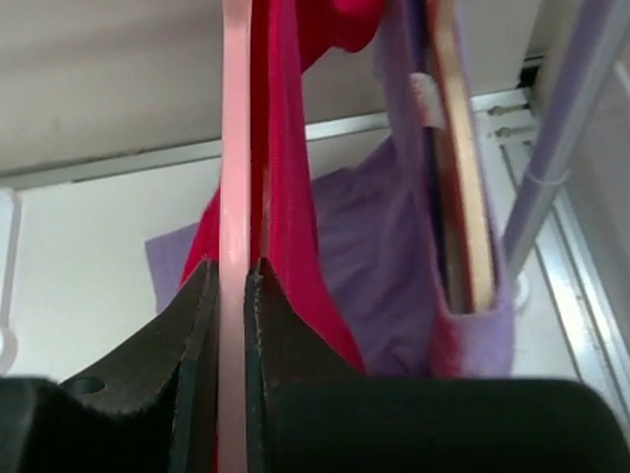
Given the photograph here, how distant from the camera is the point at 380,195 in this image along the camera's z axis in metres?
0.63

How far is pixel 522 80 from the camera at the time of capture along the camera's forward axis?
0.71m

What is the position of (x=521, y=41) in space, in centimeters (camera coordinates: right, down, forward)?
(22.0, -21.0, 64.2)

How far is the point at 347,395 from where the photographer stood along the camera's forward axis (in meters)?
0.03

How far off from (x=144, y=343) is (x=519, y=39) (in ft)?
2.11

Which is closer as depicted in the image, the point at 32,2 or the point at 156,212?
the point at 32,2

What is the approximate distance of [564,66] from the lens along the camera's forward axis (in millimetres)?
260

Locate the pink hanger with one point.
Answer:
[236, 53]

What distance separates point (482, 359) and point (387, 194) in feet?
1.40

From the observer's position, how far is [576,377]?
57.9 centimetres

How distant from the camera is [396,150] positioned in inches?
23.56

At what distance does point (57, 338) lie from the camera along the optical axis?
2.001 ft

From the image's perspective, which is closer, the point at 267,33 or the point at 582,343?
the point at 267,33

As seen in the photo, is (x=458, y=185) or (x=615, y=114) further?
(x=615, y=114)

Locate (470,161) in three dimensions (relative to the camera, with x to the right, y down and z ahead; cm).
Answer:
(5.5, -2.7, 21.8)

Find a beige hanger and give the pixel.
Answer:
[453, 128]

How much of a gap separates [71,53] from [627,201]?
535 millimetres

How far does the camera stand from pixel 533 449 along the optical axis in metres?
0.03

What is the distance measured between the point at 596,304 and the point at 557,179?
309mm
